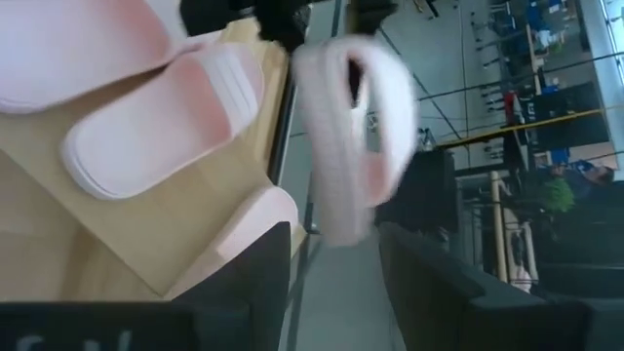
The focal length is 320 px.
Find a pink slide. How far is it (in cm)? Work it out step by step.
Location: (148, 135)
Edges: (144, 86), (192, 161)
Size in pixels = √((192 - 144)² + (161 - 86)²) = 89 px
True size ≈ 8.4 cm
Distance from the camera = focal length × true size / size in pixels = 320 × 8.4 / 89 = 30.2 cm
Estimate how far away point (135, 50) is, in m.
0.296
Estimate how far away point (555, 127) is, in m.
2.490
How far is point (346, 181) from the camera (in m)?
0.140
